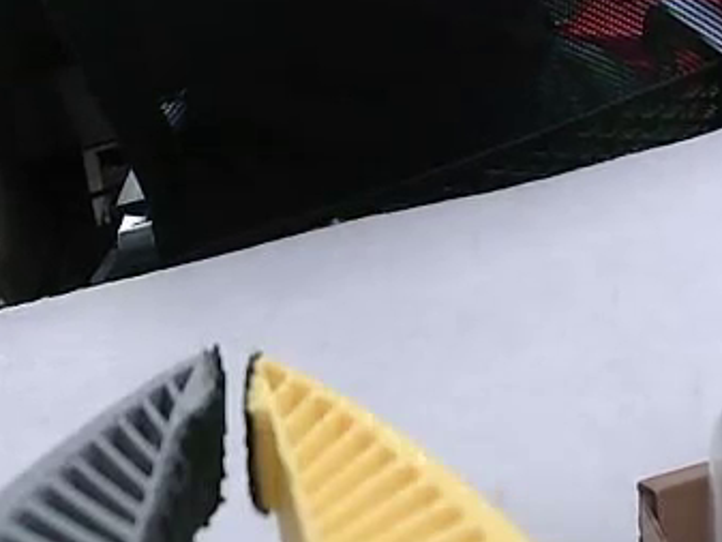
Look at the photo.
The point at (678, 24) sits 0.597 metres from the camera.
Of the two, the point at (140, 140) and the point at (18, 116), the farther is the point at (18, 116).
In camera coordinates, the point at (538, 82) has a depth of 0.612 metres.
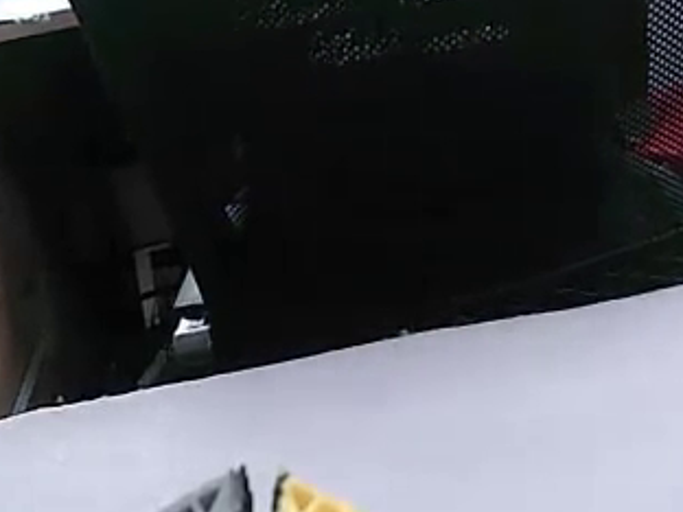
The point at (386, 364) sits 0.427 metres from the camera.
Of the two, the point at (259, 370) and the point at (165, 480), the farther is the point at (259, 370).
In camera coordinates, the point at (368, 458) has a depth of 0.371 metres.
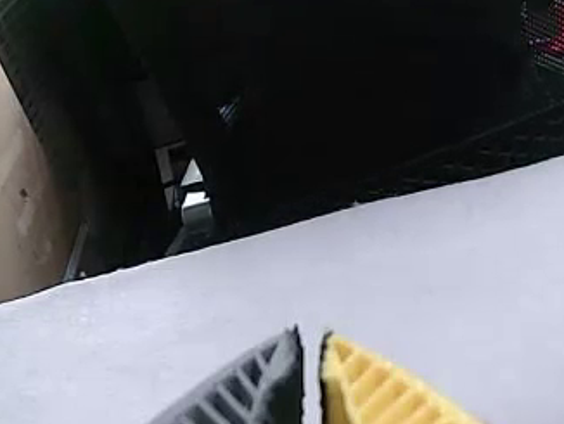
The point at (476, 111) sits 0.602 metres from the camera.
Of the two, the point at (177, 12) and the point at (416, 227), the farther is the point at (177, 12).
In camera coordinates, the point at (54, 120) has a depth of 1.310 metres.
